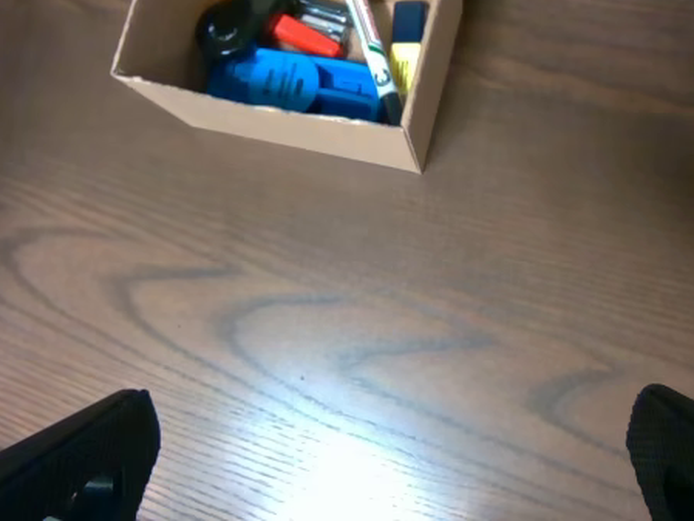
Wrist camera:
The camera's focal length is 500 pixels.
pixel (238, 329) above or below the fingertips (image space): above
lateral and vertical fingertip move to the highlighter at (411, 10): right 0.6 inches, up 2.9 inches
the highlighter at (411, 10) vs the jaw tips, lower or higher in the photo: higher
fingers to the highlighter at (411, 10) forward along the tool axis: 13.3 inches
